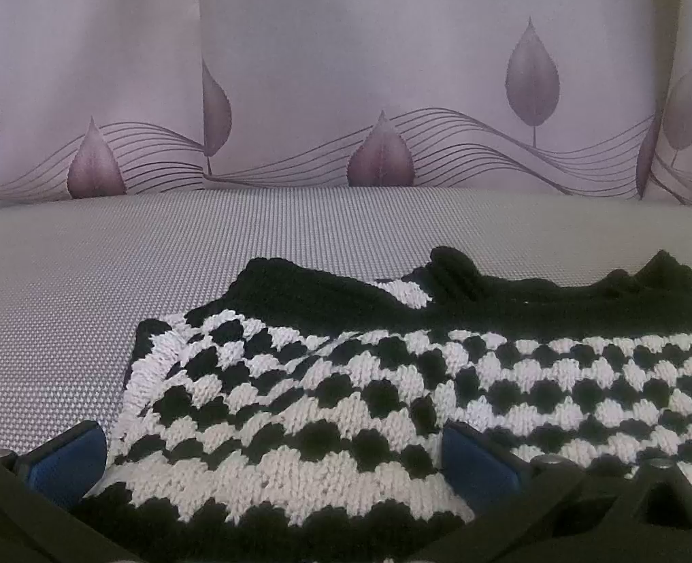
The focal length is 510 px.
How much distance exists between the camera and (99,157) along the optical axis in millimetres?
398

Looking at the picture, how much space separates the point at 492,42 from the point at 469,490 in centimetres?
37.7

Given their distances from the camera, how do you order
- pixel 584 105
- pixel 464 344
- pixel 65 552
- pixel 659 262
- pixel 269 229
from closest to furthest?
pixel 65 552, pixel 464 344, pixel 659 262, pixel 269 229, pixel 584 105

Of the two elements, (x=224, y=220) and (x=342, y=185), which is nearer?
(x=224, y=220)

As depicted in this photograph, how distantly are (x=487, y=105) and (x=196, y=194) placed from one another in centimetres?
26.1

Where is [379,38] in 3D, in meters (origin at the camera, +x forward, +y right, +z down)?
(0.354, 0.030, -0.186)

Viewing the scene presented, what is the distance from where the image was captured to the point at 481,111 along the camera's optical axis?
0.41 m

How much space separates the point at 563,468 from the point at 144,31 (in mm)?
404

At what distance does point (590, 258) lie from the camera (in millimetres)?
322

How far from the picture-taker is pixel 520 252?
1.071ft

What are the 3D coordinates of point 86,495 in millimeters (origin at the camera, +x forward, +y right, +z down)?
(103, -62, 53)

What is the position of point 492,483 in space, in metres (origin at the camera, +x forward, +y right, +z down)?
(0.099, 0.033, 0.043)

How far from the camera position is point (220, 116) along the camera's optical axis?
371mm

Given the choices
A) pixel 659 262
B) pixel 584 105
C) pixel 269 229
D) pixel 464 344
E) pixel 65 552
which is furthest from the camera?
pixel 584 105

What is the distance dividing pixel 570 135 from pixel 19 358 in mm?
462

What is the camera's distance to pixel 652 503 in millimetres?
79

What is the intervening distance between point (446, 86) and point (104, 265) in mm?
299

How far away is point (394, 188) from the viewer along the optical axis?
1.383 feet

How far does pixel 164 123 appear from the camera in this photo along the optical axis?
1.269ft

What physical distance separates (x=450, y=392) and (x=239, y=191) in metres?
0.31

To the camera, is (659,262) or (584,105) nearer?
(659,262)

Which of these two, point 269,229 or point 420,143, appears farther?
point 420,143

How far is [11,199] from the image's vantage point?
1.342 feet
